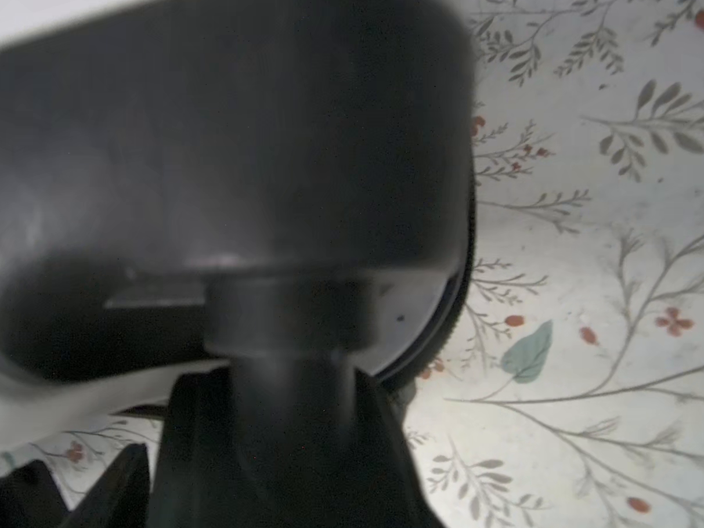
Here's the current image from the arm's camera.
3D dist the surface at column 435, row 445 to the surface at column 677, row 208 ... 15.7 cm
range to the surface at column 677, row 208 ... 22.7 cm
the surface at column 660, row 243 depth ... 22.7 cm
